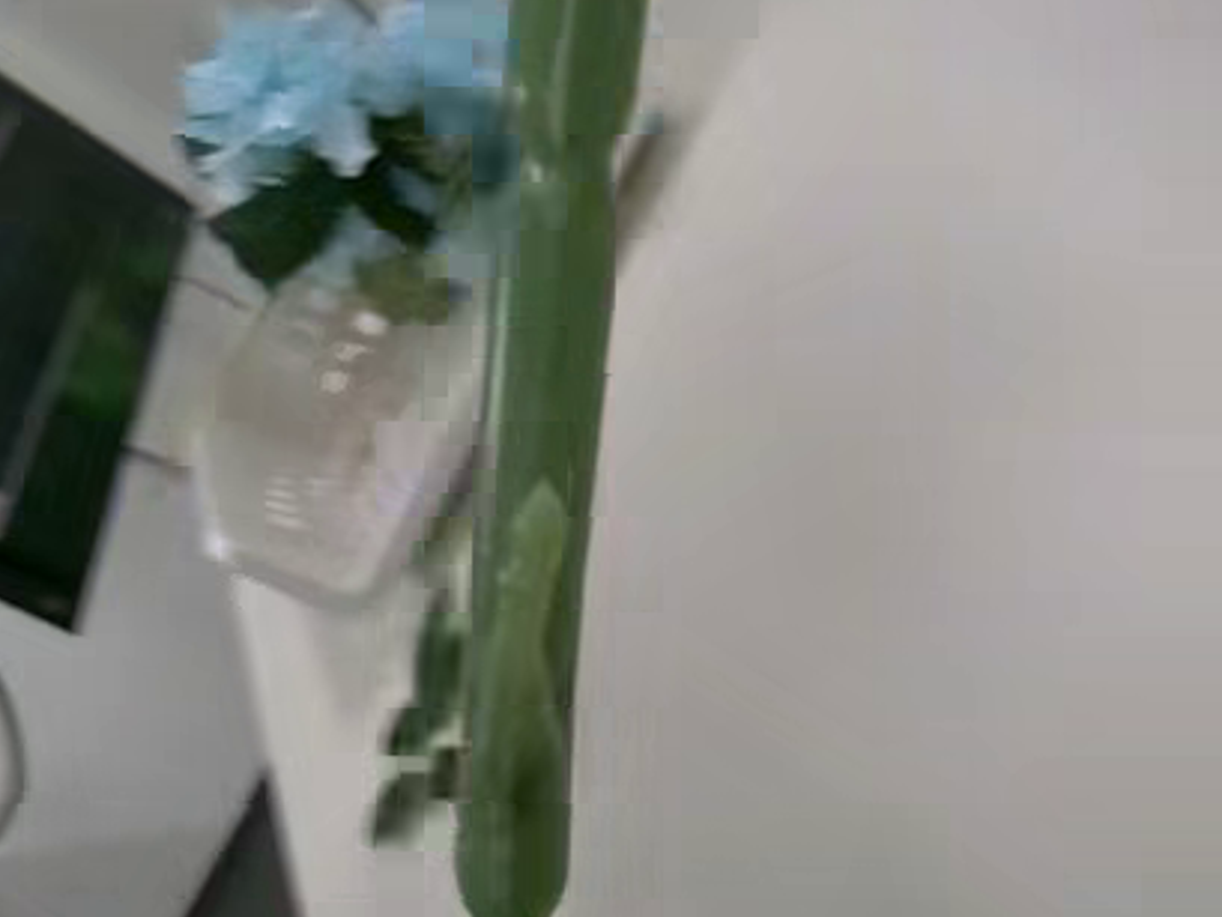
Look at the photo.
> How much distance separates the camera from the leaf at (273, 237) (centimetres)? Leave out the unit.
65.5
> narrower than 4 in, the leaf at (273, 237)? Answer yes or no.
yes
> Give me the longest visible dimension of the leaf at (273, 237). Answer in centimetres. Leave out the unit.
7.6
